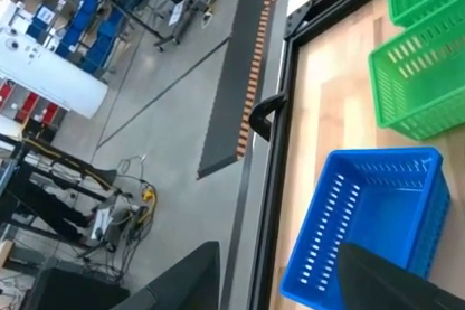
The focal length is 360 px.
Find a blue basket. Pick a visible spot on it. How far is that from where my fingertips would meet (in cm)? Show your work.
Where the fingertips would meet: pixel (280, 257), depth ≈ 11.0 cm
Blue basket: pixel (379, 229), depth ≈ 36.2 cm
Ahead = object depth - fingertip depth = 36.2 - 11.0 = 25.2 cm
Right of the fingertips ≈ 12.3 cm
Down from the fingertips ≈ 1.7 cm
Straight-line distance = √(ahead² + right² + down²) = √(25.2² + 12.3² + 1.7²) = 28.1 cm
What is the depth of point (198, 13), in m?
4.097
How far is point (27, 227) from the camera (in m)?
2.939
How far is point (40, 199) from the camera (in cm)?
307.3
